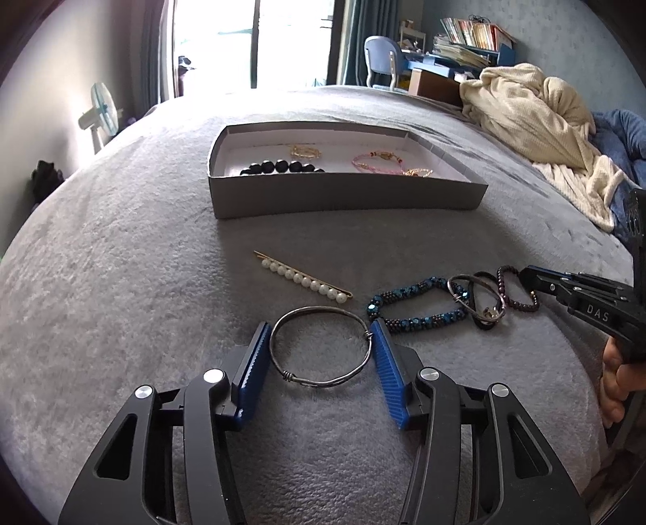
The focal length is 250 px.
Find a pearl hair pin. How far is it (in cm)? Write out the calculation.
Location: (337, 294)
Edge pixels: (260, 260), (347, 299)
Size in pixels = √((347 − 260)² + (299 − 260)²) = 95 px
Real size ≈ 5.7 cm
Depth = focal length × real size / size in pixels = 250 × 5.7 / 95 = 15.0 cm
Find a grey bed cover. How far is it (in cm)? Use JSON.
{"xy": [124, 285], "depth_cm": 12.2}
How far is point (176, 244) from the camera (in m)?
0.16
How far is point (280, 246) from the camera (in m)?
0.17
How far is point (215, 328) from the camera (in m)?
0.11
